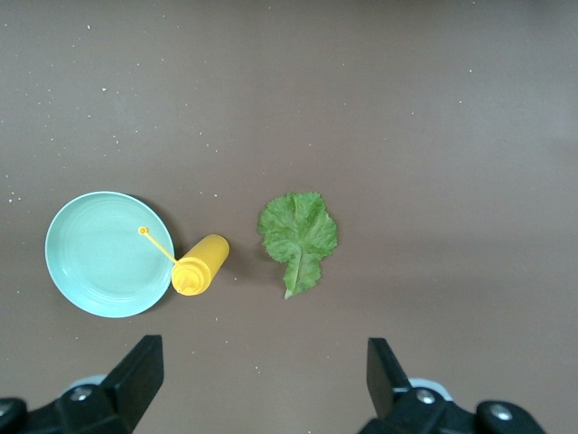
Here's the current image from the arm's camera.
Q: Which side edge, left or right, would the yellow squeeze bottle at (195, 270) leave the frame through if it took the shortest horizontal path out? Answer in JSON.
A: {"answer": "left"}
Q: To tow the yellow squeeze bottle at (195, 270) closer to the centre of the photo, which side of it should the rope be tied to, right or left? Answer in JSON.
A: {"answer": "right"}
